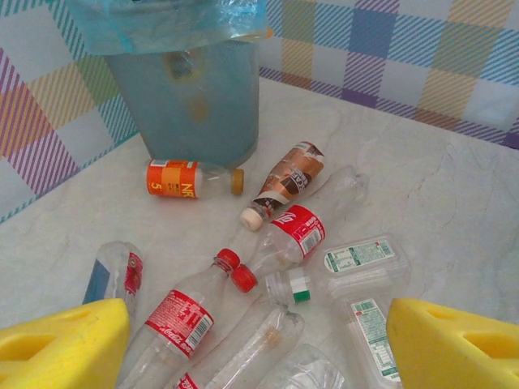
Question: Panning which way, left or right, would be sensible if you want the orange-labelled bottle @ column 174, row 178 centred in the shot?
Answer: left

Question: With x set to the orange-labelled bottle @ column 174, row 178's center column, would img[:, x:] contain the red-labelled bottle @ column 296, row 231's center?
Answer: yes

